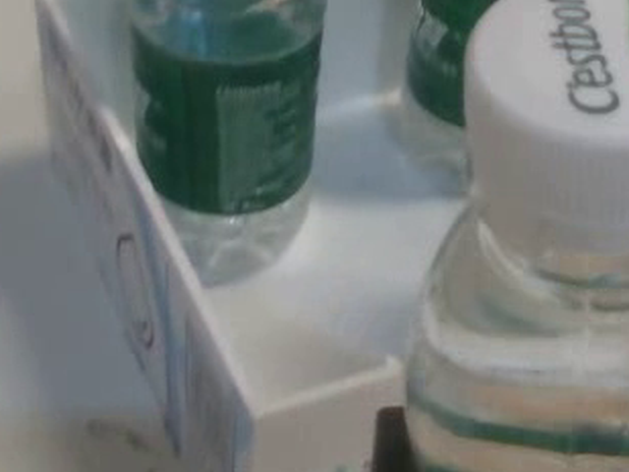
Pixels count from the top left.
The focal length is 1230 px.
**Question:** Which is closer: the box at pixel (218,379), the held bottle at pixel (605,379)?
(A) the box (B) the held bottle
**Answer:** (B)

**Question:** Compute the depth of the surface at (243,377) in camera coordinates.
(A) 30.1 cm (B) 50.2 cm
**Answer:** (A)

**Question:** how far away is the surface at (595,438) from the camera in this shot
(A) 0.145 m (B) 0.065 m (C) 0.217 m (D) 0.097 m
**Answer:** (A)

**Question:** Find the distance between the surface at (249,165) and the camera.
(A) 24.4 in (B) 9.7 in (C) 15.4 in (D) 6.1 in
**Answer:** (C)

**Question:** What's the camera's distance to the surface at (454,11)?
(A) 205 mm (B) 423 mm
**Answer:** (B)

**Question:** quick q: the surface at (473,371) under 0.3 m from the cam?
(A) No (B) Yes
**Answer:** (B)

